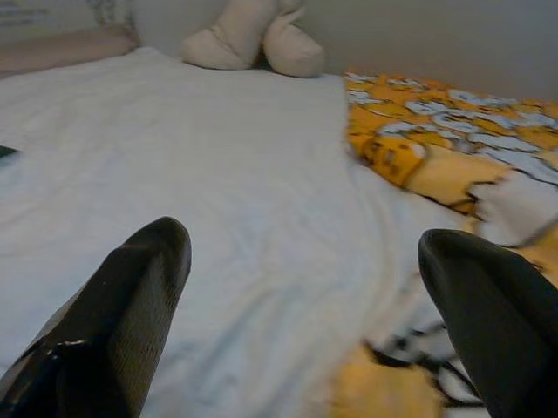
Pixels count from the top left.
<question>I want to know how far the blanket seen at <435, 148> is from the camera. Give it in millimeters.</question>
<answer>514 millimetres</answer>
<question>Order the surface at <148, 189> and the surface at <175, 376> by distance to the camera: which is closest?</question>
<answer>The surface at <175, 376></answer>
<question>Is it the surface at <270, 185> or the surface at <360, 332> that's closer to the camera?</question>
<answer>The surface at <360, 332></answer>
<question>please estimate depth for the surface at <379, 100>
Give it in millimeters.</question>
<answer>945 millimetres</answer>
